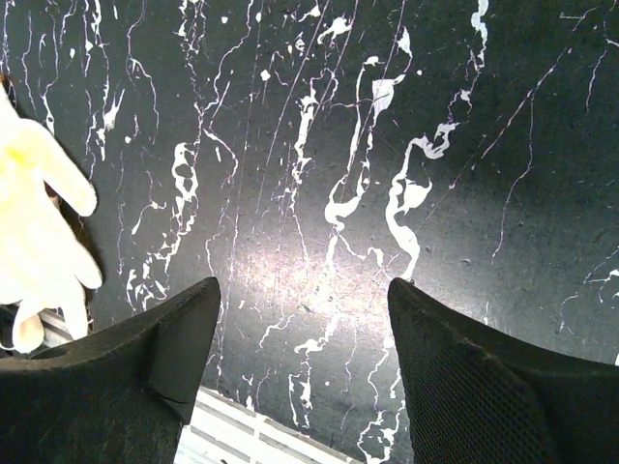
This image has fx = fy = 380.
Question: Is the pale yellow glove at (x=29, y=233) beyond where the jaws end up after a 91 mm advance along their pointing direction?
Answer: yes

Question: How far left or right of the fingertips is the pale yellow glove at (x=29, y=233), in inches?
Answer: left 10.0 in

